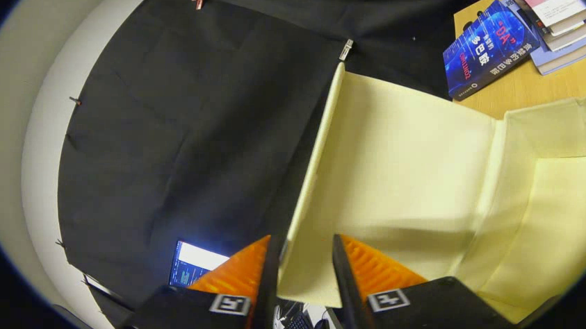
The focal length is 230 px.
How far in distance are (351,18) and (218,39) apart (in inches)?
21.89

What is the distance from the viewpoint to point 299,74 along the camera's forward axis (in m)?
0.805

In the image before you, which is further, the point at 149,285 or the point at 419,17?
the point at 149,285

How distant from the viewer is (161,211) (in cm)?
73.5

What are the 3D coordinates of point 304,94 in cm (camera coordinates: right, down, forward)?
(3.9, -29.8, 80.5)

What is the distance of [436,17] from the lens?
0.549m

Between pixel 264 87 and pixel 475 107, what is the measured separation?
2.252 feet

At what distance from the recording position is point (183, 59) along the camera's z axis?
75.7 centimetres

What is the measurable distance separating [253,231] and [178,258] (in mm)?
295

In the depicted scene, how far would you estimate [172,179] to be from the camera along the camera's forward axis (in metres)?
0.744

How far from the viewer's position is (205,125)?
760 millimetres

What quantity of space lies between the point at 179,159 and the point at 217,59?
464 millimetres

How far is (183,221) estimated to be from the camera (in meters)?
0.748

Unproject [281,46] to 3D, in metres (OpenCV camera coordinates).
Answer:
(-0.054, -0.542, 0.800)

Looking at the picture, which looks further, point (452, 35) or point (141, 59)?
point (141, 59)

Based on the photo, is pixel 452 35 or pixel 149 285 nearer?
pixel 452 35

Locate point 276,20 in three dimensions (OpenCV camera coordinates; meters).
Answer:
(-0.083, -0.707, 0.797)

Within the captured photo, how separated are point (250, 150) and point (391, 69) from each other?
2.287 feet

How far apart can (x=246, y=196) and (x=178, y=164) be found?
27.5 centimetres

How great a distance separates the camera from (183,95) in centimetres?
75.7

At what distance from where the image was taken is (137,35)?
0.725 m
